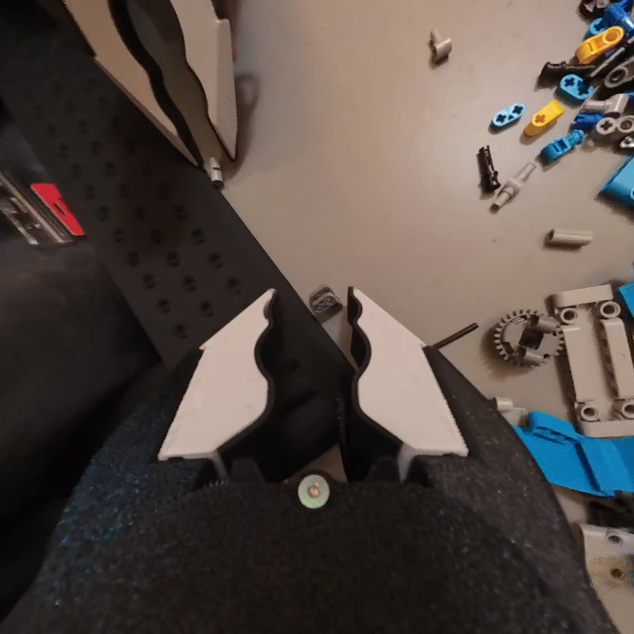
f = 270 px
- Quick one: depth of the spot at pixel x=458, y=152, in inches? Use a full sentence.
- The distance between the lens and the spot at pixel x=458, y=152 is 6.0 in.
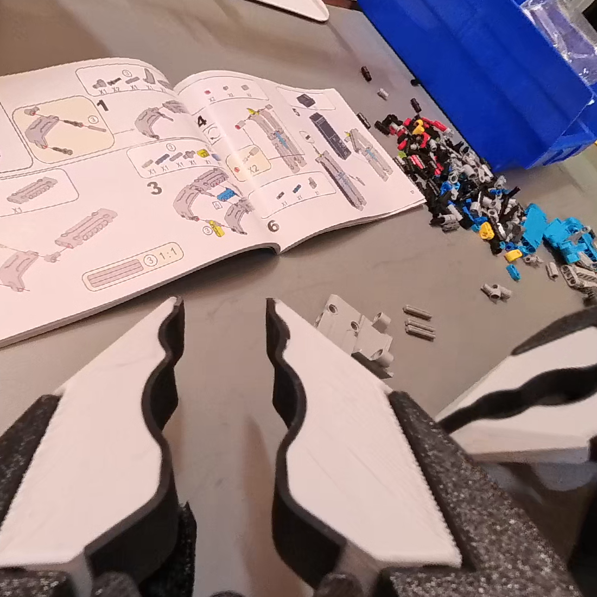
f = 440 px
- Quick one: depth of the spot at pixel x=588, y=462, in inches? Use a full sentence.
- The distance between the lens and the spot at pixel x=588, y=462 is 8.2 in.
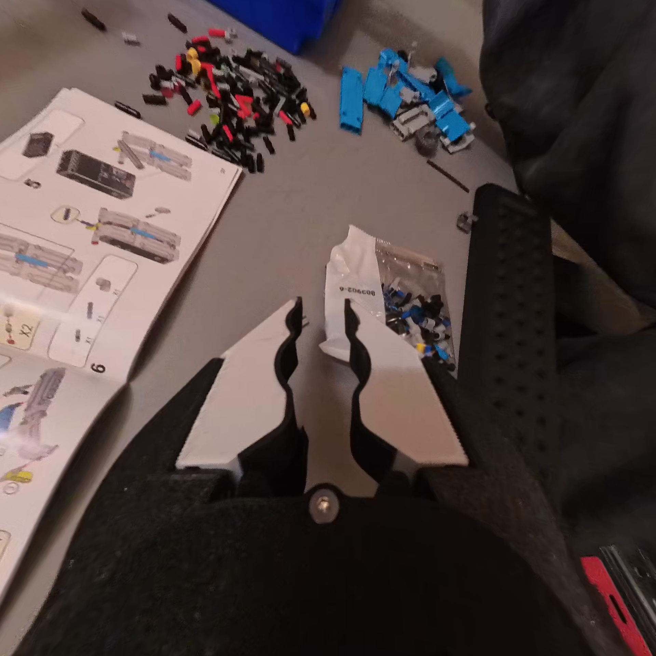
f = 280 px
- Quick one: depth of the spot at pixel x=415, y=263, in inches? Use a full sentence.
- The distance between the lens and the spot at pixel x=415, y=263 is 10.6 in.
